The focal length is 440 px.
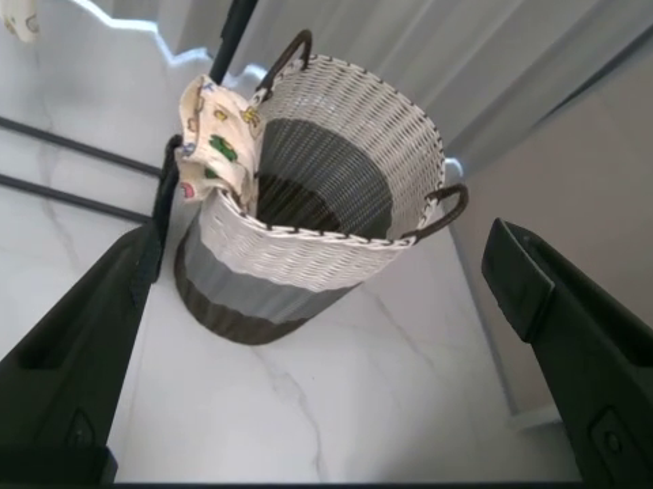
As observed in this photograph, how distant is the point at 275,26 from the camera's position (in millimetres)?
1221

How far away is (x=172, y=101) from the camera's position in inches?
44.07

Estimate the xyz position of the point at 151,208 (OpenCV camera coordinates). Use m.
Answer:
(-0.380, -0.079, 0.930)

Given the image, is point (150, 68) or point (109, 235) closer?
point (109, 235)

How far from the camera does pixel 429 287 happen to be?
50.69 inches

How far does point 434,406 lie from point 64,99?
1.12 metres

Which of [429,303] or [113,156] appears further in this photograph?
[429,303]

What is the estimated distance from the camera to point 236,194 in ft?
1.68

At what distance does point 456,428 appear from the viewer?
1.09 meters

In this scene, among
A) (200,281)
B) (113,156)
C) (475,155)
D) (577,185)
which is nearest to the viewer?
(200,281)

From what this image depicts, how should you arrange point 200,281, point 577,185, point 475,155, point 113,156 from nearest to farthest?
point 200,281, point 113,156, point 577,185, point 475,155

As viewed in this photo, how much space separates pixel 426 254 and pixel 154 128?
83.9 centimetres

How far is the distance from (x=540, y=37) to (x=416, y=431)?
1134mm

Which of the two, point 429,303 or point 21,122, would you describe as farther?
point 429,303

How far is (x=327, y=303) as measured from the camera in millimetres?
757

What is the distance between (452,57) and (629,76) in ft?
1.47

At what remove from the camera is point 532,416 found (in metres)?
1.15

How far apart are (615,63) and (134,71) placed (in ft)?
4.50

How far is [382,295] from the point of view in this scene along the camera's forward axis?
1170 mm

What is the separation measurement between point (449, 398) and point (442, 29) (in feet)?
3.26

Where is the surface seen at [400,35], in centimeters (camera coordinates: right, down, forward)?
(20.6, -59.3, 127.3)

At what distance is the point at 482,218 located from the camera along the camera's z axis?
1450 mm

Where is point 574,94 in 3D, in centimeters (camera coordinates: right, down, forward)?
(78.1, -47.7, 146.5)
